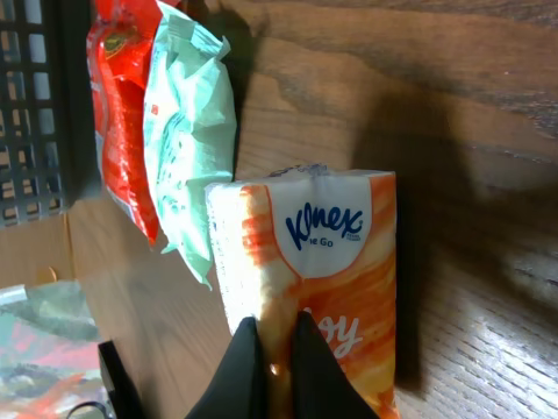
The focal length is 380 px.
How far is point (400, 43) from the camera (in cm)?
10.2
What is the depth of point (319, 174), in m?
0.092
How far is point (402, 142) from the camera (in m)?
0.106
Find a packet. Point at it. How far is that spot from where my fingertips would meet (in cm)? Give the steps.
Where the fingertips would meet: at (267, 346), depth ≈ 9.5 cm
Packet: at (303, 221), depth ≈ 8.7 cm
Ahead = object depth − fingertip depth = 8.7 − 9.5 = -0.8 cm
Right of the fingertips ≈ 0.8 cm
Down from the fingertips ≈ -3.2 cm
Total distance = √(ahead² + right² + down²) = √((-0.8)² + 0.8² + (-3.2)²) = 3.4 cm
